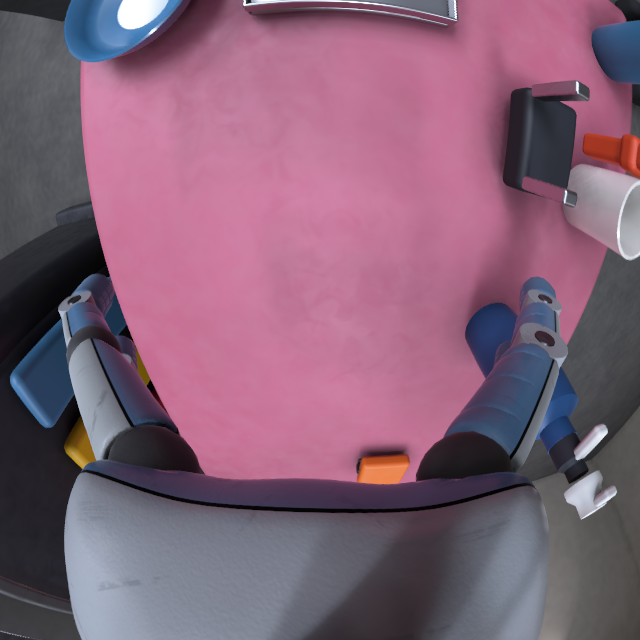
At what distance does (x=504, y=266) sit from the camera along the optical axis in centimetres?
28.6

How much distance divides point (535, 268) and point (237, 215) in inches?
13.77

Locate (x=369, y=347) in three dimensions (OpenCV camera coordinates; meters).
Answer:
(0.061, 0.034, 0.352)

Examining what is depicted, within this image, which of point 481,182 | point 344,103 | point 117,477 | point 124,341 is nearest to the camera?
point 117,477

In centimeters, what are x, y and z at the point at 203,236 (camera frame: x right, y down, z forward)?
(-12.0, -8.6, 27.3)

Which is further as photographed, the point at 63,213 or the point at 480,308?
the point at 63,213

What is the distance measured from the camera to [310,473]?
547 mm

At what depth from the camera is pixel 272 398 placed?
1.338 feet

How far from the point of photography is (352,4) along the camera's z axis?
0.131 meters

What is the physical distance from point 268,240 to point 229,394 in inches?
9.60

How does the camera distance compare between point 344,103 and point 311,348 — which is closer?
point 344,103

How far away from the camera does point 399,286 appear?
305 millimetres

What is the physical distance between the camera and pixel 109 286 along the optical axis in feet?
0.348

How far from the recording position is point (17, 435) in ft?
0.876

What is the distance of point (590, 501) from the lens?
0.122 m

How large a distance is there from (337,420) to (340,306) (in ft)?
0.686

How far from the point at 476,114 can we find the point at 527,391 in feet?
0.908

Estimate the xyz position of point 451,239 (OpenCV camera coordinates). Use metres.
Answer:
(0.137, -0.084, 0.272)

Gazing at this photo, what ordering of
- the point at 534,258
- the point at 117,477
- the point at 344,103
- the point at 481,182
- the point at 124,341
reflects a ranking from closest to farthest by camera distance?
the point at 117,477
the point at 124,341
the point at 344,103
the point at 481,182
the point at 534,258

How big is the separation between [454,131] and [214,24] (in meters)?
0.247

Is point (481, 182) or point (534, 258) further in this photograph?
point (534, 258)

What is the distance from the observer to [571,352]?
137.8 centimetres

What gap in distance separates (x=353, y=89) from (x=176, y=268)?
256 mm
